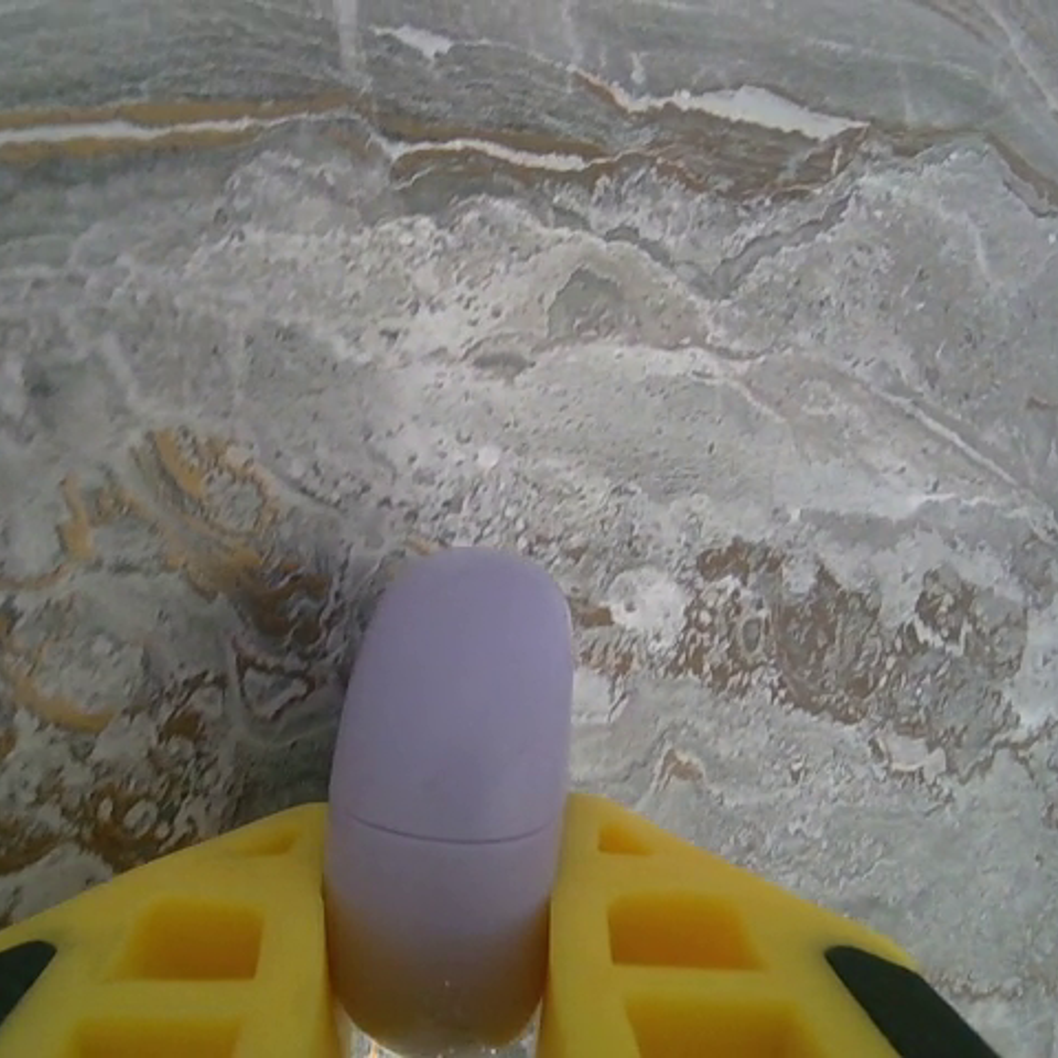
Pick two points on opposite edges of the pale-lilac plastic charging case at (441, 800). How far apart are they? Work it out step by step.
Actual size ≈ 1.9 cm
Endpoints: (330, 787), (560, 815)
Size in the image = √((560 - 330)² + (815 - 787)²) = 232 px
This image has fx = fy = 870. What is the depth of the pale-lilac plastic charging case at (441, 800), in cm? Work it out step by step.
Distance = focal length · actual size / size in the image = 870 · 1.9 / 232 = 7.1 cm
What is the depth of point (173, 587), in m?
0.097
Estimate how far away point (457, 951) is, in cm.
6.6
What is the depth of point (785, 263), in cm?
15.9
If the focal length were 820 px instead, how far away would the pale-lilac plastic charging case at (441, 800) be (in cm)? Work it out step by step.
Distance = focal length · actual size / size in the image = 820 · 1.9 / 232 = 6.7 cm
